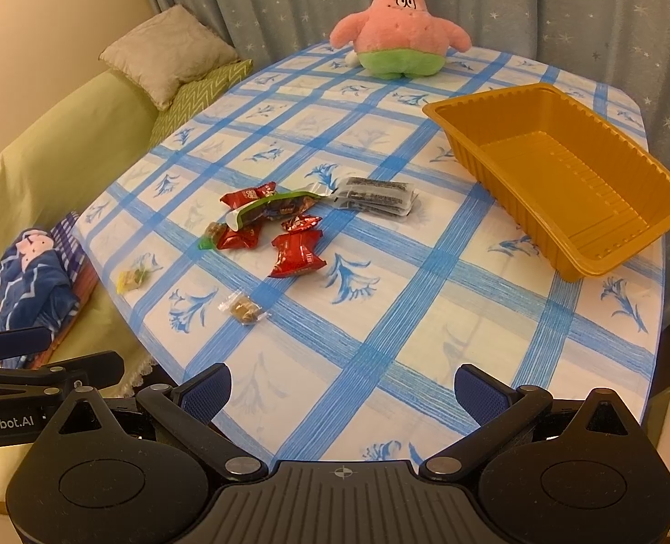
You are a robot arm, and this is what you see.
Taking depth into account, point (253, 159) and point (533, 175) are 37 cm apart.
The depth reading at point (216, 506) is 4 cm.
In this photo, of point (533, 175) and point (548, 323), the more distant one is point (533, 175).
